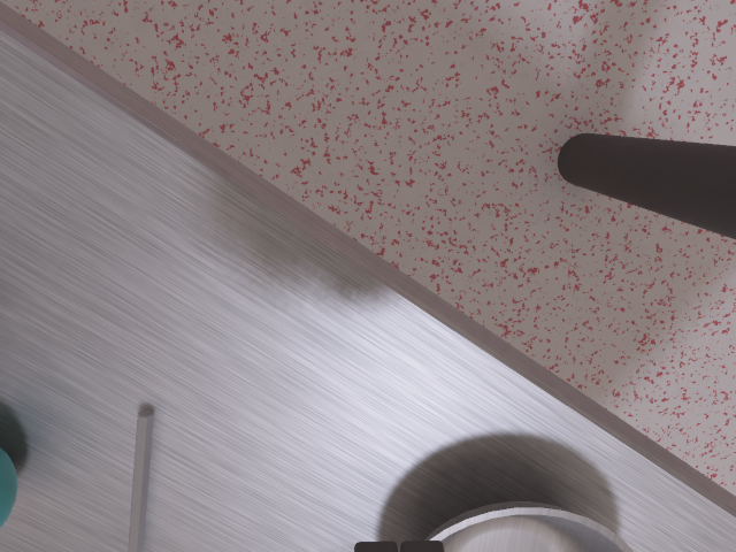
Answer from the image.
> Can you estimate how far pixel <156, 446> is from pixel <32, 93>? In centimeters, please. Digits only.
13.5
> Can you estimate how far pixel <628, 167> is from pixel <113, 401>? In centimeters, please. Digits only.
67.0
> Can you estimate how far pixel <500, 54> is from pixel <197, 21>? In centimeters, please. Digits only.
49.7
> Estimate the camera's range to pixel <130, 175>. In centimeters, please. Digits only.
18.0
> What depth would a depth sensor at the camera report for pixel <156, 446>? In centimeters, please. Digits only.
21.1
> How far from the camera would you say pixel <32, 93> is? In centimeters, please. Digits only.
17.2
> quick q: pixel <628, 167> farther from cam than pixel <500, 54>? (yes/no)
no
